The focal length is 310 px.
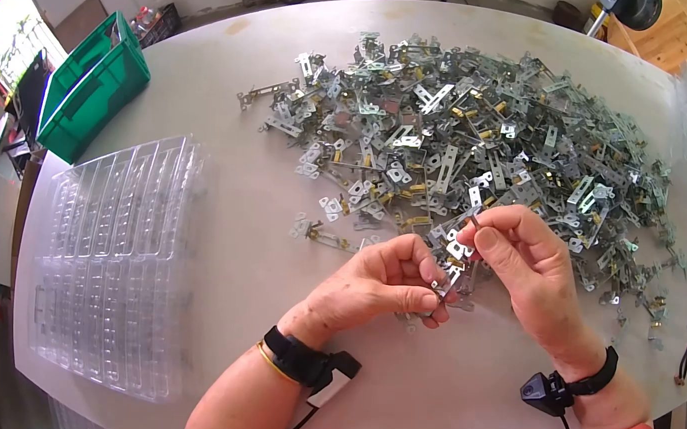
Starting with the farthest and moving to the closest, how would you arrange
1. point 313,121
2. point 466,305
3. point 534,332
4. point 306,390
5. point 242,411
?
point 313,121 → point 466,305 → point 306,390 → point 242,411 → point 534,332

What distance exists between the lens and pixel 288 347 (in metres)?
0.286

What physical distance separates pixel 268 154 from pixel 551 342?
428 millimetres

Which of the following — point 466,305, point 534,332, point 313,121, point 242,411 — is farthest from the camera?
point 313,121

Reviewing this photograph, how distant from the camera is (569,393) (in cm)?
20.8

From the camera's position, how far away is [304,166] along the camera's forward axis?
40.6 cm

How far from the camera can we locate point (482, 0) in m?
1.805

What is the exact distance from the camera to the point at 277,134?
1.512 ft

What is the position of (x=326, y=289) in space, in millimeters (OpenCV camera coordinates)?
(-17, 71, 291)

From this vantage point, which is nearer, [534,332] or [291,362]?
[534,332]

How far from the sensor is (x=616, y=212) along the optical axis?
33.4 centimetres

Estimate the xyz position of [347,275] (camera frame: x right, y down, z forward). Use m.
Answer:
(0.003, 0.058, 0.290)

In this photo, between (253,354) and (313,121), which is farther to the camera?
(313,121)

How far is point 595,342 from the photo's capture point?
188mm

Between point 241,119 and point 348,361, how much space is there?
40.9 cm

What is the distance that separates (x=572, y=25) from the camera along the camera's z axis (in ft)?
6.050

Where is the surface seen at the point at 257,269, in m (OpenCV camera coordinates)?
(-0.115, 0.068, 0.390)

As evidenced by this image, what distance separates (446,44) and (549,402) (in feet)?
2.031

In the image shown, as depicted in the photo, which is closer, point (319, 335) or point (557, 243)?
point (557, 243)

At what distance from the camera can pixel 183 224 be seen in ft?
1.195

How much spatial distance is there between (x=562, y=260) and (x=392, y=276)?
0.164 m

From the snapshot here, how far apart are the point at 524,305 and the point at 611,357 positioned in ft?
0.483

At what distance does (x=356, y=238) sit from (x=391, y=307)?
0.132 metres
